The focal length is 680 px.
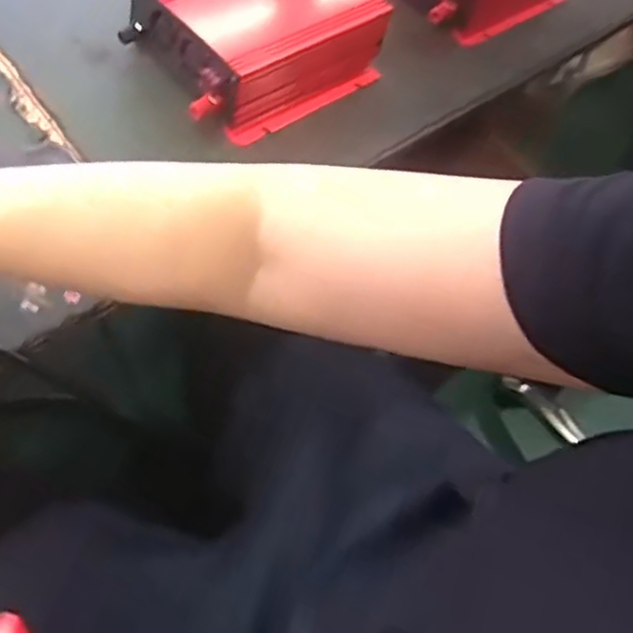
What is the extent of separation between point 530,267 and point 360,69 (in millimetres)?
363

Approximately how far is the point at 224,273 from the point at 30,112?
271mm

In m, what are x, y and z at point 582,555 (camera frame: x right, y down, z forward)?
(0.085, 0.075, 0.276)

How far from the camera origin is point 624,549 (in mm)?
257

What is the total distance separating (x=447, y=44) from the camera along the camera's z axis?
0.629m

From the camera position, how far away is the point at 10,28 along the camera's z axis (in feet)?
1.683

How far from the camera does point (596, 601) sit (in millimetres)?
264

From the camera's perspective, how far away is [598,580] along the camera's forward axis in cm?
26.5

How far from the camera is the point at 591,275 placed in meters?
0.255

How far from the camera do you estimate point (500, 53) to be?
2.100ft

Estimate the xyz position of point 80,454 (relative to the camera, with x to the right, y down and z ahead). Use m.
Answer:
(-0.380, 0.212, 1.102)

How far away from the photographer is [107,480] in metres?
1.113

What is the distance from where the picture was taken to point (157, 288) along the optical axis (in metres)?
0.336

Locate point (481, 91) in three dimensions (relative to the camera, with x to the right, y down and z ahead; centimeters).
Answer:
(14.3, -20.3, 61.6)
